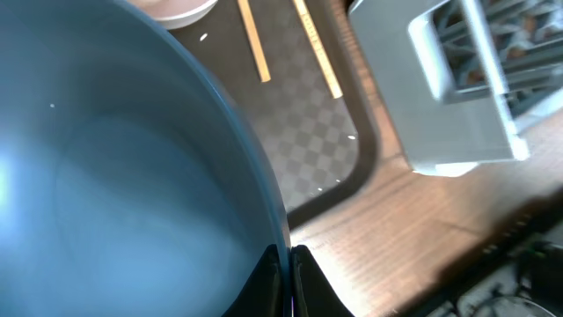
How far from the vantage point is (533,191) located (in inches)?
12.35

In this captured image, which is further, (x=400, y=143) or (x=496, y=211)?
(x=496, y=211)

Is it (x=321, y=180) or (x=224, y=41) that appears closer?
(x=224, y=41)

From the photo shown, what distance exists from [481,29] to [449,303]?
9.86 inches

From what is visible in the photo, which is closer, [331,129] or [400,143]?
[331,129]

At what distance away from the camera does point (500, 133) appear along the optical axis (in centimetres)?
17.5

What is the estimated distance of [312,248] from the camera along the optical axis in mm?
249

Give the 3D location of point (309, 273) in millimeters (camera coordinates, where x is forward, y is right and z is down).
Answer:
(71, 6, 28)

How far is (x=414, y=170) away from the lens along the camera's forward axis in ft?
0.890

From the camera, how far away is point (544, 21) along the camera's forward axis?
0.271 m

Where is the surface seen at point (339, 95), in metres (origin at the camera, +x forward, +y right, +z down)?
(0.244, 0.048, -0.054)

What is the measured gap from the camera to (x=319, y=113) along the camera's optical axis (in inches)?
9.48

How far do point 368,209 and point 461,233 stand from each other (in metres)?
0.114

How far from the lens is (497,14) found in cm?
26.2

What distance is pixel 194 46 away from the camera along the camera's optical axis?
0.213 meters

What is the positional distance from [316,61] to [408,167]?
13.2 centimetres

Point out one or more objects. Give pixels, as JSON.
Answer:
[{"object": "large deep-blue bowl", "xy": [115, 176]}]

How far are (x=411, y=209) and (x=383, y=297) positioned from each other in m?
0.088
